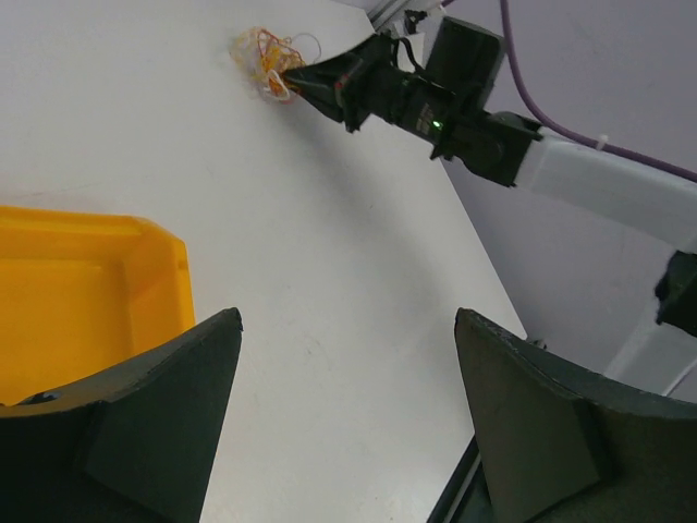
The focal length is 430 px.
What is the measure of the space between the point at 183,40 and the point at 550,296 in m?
0.752

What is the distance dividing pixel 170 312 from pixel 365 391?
25.5cm

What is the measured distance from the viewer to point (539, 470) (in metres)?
0.084

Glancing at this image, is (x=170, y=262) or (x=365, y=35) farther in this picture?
(x=365, y=35)

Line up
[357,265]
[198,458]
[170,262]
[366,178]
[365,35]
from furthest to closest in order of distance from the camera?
[365,35]
[366,178]
[357,265]
[170,262]
[198,458]

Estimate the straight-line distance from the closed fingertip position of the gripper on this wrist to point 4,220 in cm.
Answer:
22.8

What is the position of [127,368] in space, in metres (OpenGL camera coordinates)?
(-0.048, -0.022, -0.091)

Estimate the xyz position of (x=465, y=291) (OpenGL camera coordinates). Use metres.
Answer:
(0.189, -0.038, -0.707)

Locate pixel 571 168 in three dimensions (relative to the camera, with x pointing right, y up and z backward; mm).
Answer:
(211, 96, -408)

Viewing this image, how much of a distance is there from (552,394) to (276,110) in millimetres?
506

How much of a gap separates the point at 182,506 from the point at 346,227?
45.5cm

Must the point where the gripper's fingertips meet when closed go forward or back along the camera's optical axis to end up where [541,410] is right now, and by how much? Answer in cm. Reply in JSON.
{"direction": "back", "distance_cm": 6.7}

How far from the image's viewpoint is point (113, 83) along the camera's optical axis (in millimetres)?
373

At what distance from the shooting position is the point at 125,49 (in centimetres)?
39.3

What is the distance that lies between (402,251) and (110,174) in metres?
0.385

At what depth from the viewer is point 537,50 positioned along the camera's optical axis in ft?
2.363

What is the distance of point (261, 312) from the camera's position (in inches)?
15.96

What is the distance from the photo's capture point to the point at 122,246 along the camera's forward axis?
0.306 metres

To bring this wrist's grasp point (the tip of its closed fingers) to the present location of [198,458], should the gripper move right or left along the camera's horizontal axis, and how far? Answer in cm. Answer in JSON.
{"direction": "left", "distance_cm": 3.8}

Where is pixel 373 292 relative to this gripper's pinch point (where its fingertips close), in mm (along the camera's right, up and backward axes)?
(28, -13, -384)

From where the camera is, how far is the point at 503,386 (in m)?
0.104

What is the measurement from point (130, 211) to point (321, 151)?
0.274 metres

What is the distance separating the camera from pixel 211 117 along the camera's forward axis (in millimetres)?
441

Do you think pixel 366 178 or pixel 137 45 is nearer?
pixel 137 45

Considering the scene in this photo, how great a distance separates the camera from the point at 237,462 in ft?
1.115

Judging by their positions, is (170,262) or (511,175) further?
(511,175)

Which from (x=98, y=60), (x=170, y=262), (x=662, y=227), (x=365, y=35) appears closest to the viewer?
(x=170, y=262)
